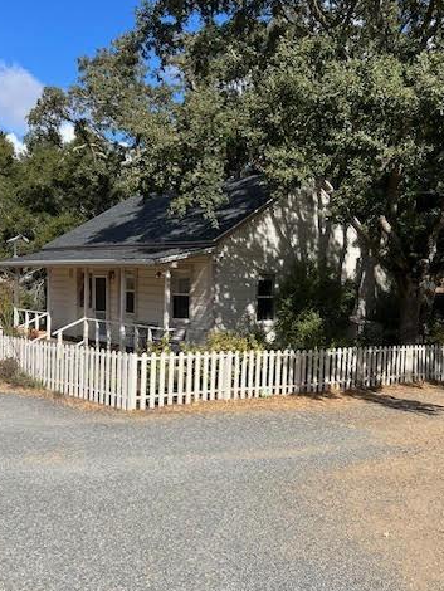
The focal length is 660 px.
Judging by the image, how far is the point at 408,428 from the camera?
35.4 ft

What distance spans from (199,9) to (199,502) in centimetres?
1384

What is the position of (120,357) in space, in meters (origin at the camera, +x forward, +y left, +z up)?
(11.93, 1.85, -1.13)

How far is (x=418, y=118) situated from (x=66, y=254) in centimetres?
1484

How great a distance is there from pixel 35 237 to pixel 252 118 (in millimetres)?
22205

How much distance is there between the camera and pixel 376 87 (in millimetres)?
11077

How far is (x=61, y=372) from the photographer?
1320cm

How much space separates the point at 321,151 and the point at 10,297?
58.2 feet

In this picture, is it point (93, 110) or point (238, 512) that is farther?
point (93, 110)

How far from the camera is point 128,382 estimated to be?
11.7 meters

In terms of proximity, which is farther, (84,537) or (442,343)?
(442,343)

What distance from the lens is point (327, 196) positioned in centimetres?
2084

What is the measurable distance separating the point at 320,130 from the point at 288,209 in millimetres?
7548

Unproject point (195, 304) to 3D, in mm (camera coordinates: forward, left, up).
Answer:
(18698, 748, -273)

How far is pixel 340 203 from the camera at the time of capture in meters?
13.2

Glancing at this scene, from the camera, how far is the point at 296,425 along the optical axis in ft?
35.1

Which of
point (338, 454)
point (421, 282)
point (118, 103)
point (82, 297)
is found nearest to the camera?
point (338, 454)

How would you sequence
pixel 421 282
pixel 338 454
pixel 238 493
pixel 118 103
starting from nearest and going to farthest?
pixel 238 493, pixel 338 454, pixel 421 282, pixel 118 103

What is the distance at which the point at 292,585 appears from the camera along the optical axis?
459 cm

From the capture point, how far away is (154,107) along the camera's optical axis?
99.5ft

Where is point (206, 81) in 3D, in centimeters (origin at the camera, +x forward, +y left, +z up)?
(1624, 36, 515)

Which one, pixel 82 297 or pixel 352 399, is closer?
pixel 352 399

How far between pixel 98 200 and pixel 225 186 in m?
16.5
